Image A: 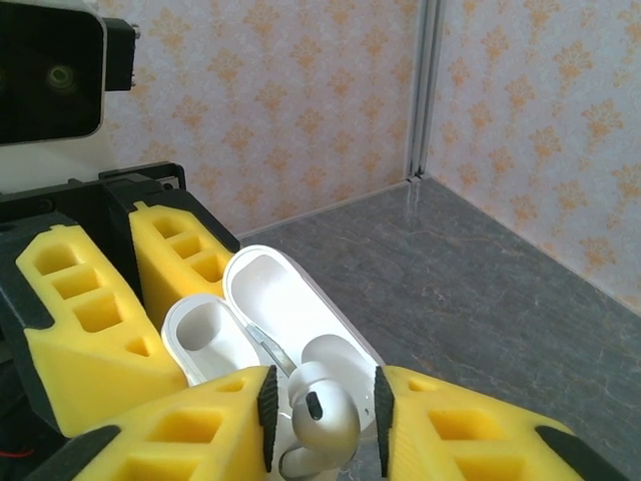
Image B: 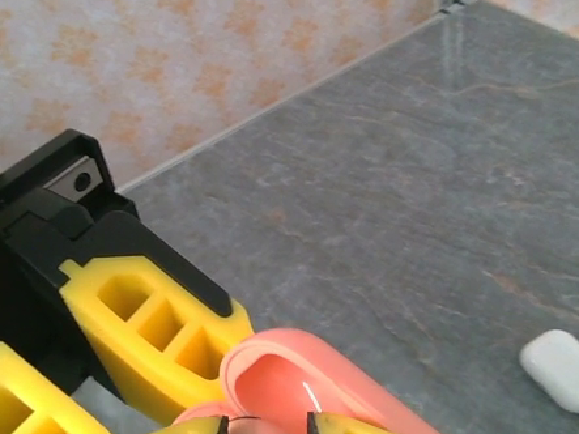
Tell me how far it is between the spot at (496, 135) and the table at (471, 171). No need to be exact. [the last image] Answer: 0.06m
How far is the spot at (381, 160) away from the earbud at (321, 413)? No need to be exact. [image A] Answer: 0.85m
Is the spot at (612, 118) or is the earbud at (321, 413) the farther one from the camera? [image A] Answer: the spot at (612, 118)
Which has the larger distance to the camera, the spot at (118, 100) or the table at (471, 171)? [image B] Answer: the spot at (118, 100)
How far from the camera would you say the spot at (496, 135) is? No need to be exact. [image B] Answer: 0.57m
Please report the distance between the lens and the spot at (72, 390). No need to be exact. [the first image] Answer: 0.10m
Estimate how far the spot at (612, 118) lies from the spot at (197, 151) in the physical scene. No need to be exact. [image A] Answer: 0.64m
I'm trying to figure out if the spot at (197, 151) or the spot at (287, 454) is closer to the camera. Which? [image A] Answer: the spot at (287, 454)
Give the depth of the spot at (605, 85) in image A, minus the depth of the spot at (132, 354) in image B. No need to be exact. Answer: 0.42m
